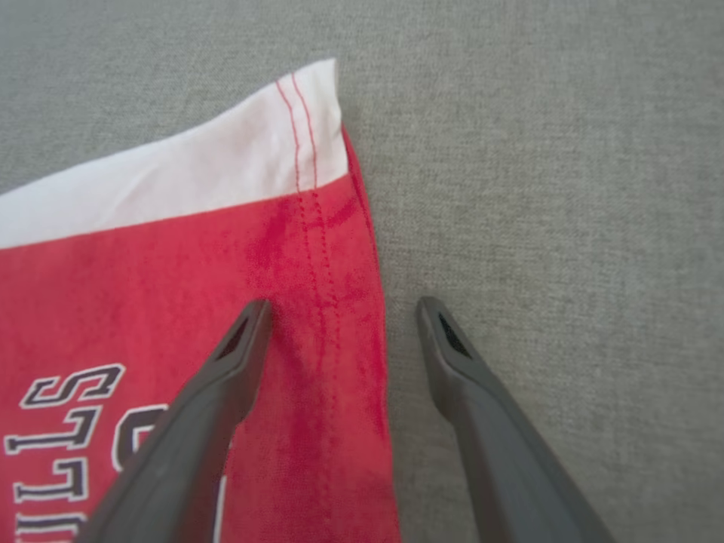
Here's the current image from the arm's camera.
The camera is separated from the point at (676,211) by 0.092 meters.
The depth of the point at (603,130) is 0.103 meters.
In this photo, of the point at (157,60) and the point at (296,240), the more distant one is the point at (157,60).
